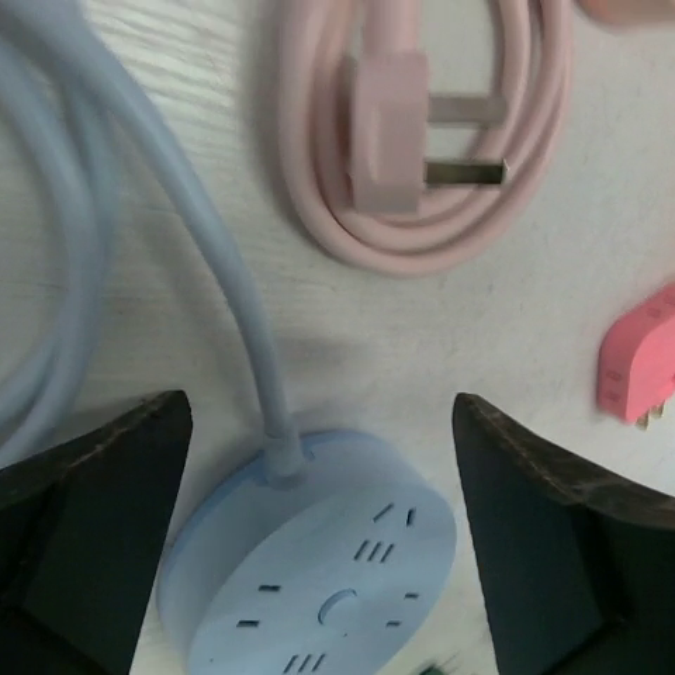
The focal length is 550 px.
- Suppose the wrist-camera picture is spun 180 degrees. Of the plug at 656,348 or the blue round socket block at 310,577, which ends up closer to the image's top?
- the blue round socket block
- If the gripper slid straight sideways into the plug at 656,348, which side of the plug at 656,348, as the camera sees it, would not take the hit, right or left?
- right
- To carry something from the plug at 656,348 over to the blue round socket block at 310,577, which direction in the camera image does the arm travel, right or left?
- left
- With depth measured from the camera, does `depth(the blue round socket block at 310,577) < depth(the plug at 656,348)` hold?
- yes
